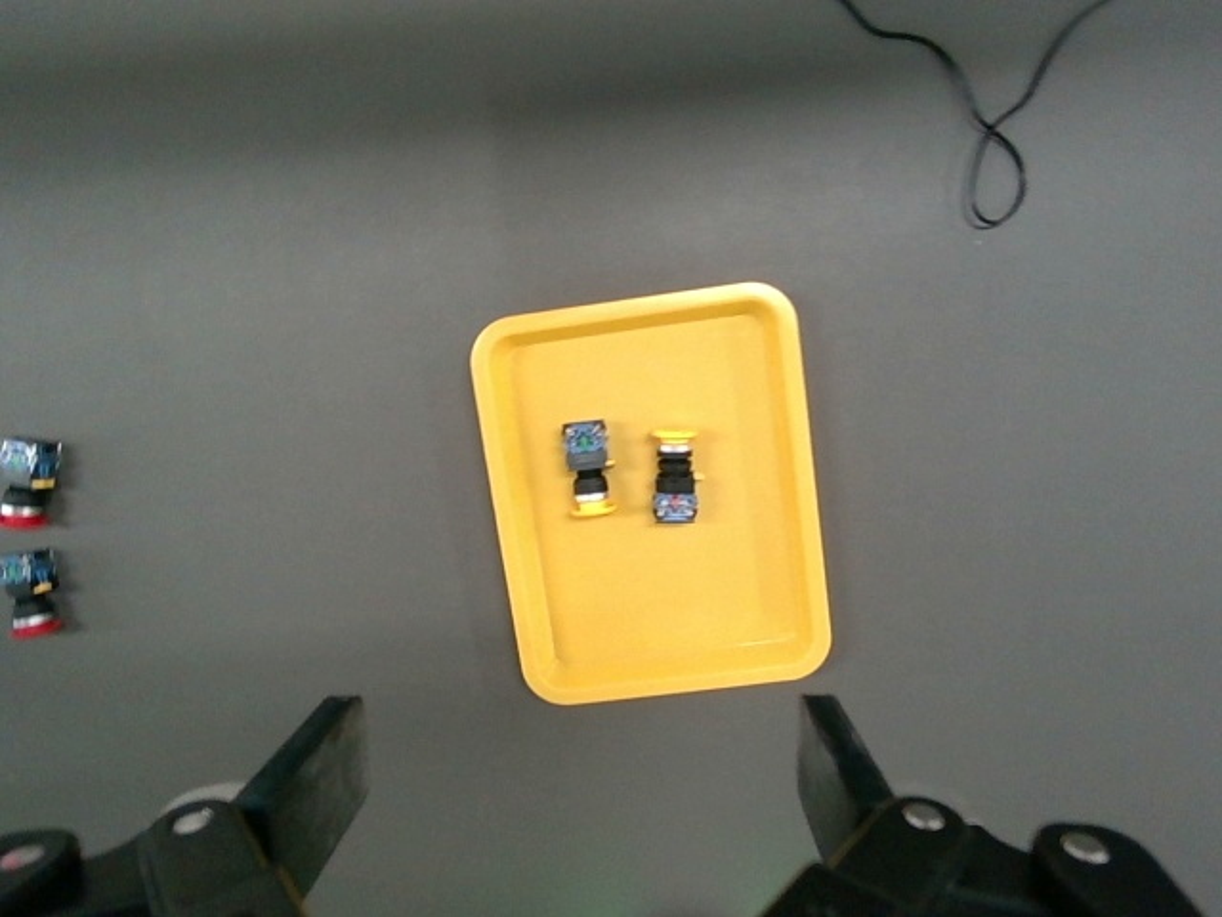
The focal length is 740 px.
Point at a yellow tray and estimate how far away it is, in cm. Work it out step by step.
Pixel: (634, 606)
Edges: (628, 301), (680, 691)
Apparent span = √((680 − 628)² + (691 − 301)²) = 393 px
Physical span ≈ 33.3 cm
Distance = focal length × physical span / apparent span = 740 × 33.3 / 393 = 62.7 cm
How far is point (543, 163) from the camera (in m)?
0.61
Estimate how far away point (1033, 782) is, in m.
0.65
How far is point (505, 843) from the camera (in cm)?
69.1
